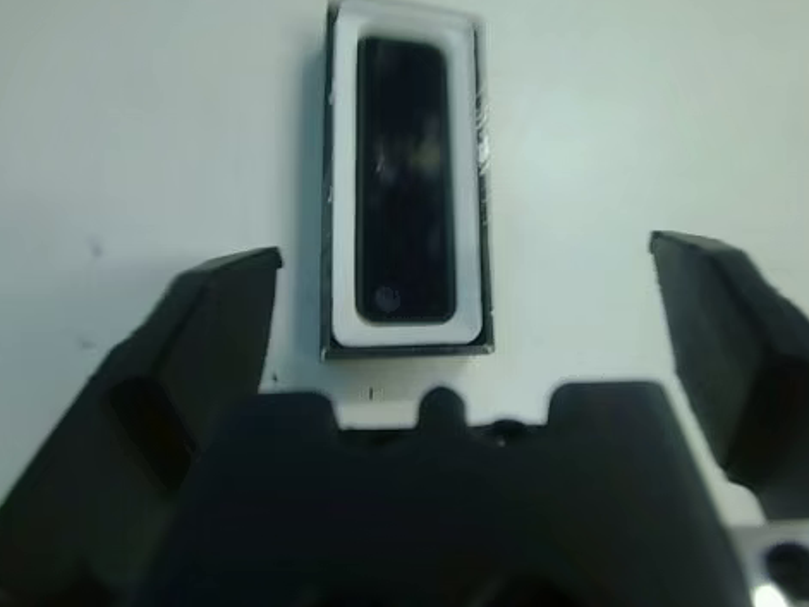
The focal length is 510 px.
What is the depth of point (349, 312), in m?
0.135
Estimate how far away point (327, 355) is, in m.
0.135
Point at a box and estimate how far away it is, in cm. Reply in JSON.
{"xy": [407, 289], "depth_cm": 14.1}
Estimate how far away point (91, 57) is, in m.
0.145
